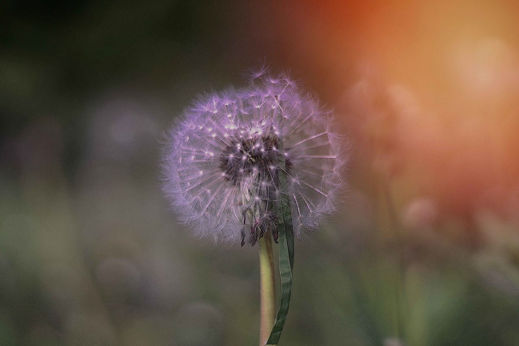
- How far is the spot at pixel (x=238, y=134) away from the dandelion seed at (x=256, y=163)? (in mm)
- Approx. 8 millimeters.
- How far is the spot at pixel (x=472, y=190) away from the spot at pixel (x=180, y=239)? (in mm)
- Approx. 82 millimeters.
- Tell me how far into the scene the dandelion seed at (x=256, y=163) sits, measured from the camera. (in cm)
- Approx. 13.3 centimeters.
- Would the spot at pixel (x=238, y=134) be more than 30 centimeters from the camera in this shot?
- Nope.
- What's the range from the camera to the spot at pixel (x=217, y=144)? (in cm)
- Approx. 14.0 centimeters.
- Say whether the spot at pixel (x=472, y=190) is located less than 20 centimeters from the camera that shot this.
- Yep.
